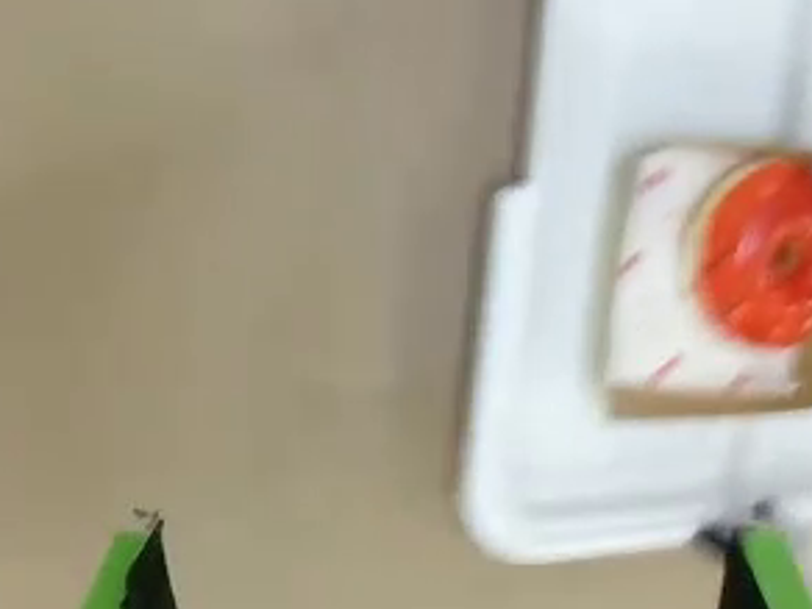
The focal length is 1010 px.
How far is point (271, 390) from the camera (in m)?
0.449
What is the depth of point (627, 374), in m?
0.491
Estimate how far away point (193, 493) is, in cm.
45.0
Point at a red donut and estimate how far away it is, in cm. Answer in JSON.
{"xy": [780, 240], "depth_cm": 46.1}
